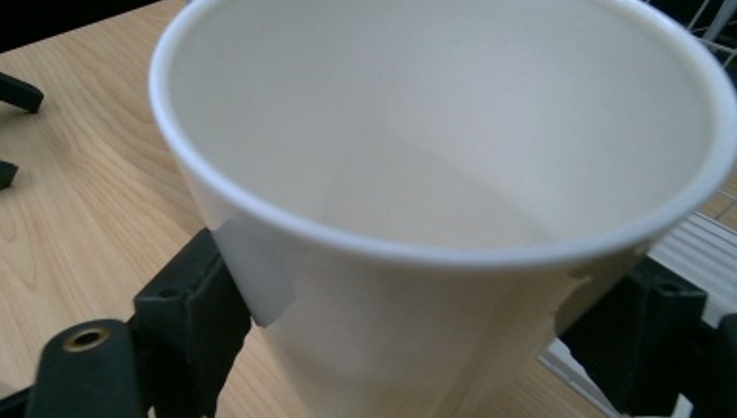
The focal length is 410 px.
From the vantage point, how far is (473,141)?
97mm

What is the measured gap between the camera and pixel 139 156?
0.325m

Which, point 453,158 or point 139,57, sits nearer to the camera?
point 453,158

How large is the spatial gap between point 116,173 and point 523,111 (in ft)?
1.050

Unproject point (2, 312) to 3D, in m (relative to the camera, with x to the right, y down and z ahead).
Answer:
(-0.218, 0.062, 0.240)

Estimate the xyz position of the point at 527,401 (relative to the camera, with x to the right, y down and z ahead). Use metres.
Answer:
(0.082, 0.099, 0.213)

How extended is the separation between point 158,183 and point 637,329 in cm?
31.5

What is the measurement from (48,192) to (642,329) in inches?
14.50

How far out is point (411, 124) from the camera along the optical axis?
0.324 feet

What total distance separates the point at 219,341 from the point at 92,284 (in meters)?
0.232

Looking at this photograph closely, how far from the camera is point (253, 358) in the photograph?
0.225m

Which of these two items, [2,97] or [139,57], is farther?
[139,57]

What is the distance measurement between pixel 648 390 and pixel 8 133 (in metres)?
0.459

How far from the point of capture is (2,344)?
0.749 ft

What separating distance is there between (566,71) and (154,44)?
18.35 inches

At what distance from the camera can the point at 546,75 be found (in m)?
0.084

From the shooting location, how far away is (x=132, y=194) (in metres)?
0.300

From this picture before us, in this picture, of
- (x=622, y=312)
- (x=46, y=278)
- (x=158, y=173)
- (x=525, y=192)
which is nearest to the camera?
(x=622, y=312)

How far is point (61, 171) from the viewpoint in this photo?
0.315m

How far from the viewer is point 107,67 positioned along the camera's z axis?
0.406 m

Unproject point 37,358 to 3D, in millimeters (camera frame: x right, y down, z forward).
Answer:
(-184, 83, 223)

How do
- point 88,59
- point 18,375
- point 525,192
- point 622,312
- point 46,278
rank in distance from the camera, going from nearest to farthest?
point 622,312
point 525,192
point 18,375
point 46,278
point 88,59

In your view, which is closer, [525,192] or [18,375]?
[525,192]
